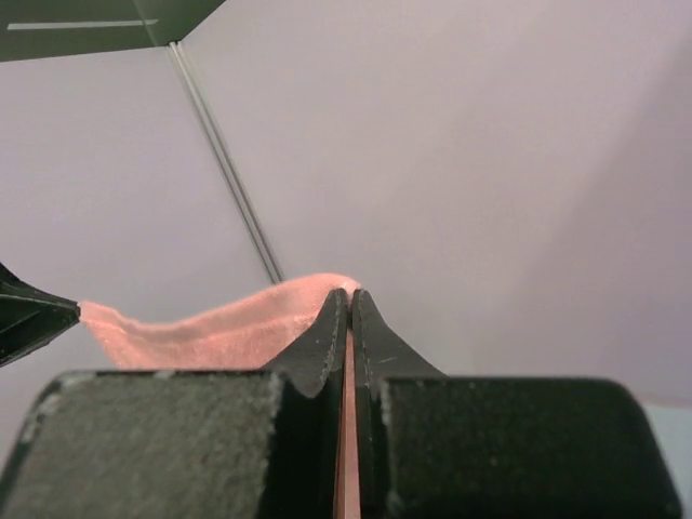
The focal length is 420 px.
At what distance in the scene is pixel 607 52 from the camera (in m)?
0.54

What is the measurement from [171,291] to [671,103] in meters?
0.94

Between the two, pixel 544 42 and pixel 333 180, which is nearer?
pixel 544 42

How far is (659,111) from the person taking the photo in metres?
0.54

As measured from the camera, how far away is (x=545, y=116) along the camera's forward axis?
1.997 feet

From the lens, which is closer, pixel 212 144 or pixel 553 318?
pixel 553 318

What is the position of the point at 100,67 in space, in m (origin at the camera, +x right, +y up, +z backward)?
(-0.551, 0.438, -0.903)

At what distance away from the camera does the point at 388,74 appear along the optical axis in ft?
2.36

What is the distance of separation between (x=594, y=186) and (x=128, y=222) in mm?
871

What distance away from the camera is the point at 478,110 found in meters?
0.66

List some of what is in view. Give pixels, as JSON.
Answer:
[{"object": "pink towel", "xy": [216, 324]}]

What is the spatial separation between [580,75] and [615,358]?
45.4 cm

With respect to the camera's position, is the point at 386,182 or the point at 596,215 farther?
the point at 386,182

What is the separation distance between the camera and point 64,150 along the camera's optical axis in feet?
2.70

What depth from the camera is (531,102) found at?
61.1 centimetres

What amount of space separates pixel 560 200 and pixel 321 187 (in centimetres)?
46.5

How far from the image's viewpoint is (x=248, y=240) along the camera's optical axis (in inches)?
42.98

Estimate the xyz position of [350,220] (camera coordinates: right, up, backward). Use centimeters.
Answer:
(-0.4, 10.0, -88.7)
